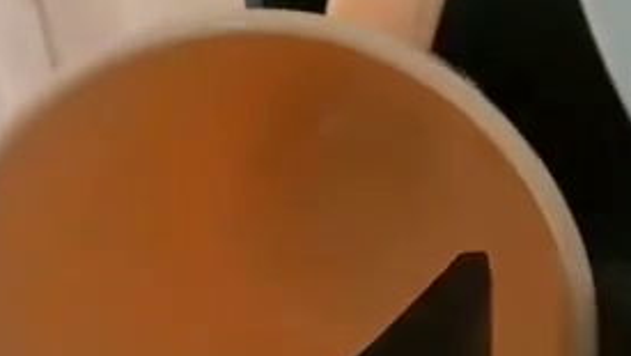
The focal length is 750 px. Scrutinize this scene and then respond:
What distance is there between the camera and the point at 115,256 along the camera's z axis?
13.4 cm

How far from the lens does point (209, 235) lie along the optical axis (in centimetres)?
14.4

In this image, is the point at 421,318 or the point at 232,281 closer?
the point at 421,318

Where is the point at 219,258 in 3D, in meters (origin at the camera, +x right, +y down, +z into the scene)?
(-0.017, 0.015, 0.145)

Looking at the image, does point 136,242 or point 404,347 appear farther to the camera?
point 136,242

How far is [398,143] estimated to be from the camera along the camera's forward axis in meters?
0.139

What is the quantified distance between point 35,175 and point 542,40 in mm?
108

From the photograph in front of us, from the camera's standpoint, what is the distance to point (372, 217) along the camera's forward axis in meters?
0.146

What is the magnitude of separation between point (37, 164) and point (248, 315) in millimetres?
51

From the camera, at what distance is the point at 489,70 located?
0.177m

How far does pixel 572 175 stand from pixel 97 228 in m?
0.105

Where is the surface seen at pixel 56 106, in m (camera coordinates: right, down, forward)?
(-0.033, -0.010, 0.107)

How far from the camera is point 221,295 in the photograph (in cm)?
14.6

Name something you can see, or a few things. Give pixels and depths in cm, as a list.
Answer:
- orange mug [248, 276]: 14.8 cm

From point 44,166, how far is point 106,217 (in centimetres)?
1.7

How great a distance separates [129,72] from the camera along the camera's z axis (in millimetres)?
107

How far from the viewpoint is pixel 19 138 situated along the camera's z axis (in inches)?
4.26
